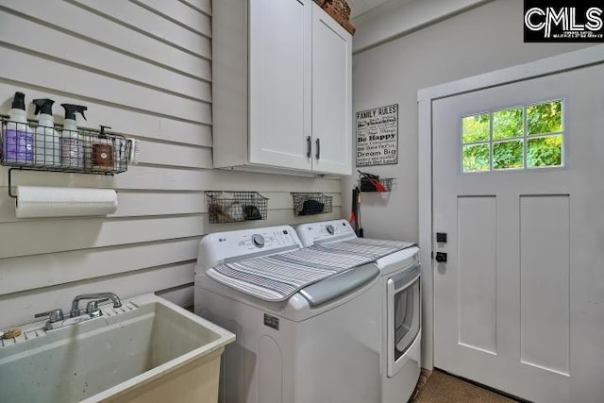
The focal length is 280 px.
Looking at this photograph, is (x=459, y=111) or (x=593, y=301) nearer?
(x=593, y=301)

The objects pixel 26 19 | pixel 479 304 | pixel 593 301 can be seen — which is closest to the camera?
pixel 26 19

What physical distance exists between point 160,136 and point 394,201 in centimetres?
175

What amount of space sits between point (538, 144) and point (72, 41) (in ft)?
8.13

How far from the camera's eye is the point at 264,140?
4.91 feet

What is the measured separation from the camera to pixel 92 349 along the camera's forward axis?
1076 millimetres

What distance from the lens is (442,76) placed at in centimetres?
207

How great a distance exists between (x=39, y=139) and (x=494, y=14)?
2.57m

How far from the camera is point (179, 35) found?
148 cm

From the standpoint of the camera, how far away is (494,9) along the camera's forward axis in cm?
184

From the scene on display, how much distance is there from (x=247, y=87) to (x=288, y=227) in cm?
87

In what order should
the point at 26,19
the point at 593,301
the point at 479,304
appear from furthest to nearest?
1. the point at 479,304
2. the point at 593,301
3. the point at 26,19

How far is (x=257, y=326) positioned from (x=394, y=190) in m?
1.62

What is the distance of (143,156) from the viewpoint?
135 centimetres

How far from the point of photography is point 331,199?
2.50 meters

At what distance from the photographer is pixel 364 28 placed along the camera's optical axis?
239 cm

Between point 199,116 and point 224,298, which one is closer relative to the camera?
point 224,298

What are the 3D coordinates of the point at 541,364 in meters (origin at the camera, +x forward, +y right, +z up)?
(1.72, 1.47, -1.00)

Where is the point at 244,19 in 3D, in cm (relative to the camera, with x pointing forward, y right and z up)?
(142, -29, 92)

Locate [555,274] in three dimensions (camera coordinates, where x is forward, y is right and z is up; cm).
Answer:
(167, 151, -43)

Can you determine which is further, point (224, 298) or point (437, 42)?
point (437, 42)

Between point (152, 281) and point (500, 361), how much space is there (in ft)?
7.22

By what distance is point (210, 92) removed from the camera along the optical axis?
5.32 feet
